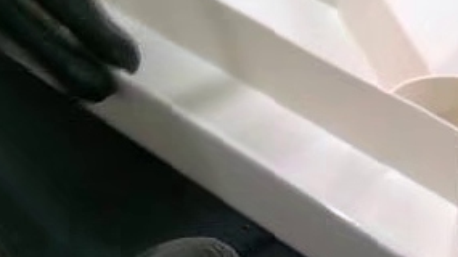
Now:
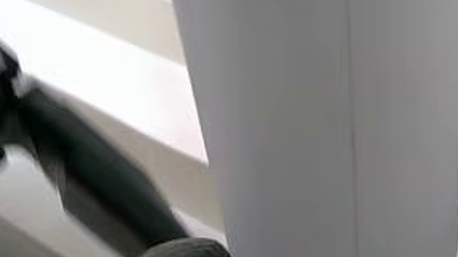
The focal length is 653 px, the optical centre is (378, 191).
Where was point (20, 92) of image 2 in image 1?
moved
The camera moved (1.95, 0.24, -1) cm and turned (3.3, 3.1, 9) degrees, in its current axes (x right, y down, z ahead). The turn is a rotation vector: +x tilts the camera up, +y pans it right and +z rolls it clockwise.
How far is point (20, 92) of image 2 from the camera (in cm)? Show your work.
Same point in image 1: it moved, so can't triangulate
Estimated depth ≈ 16.1 cm
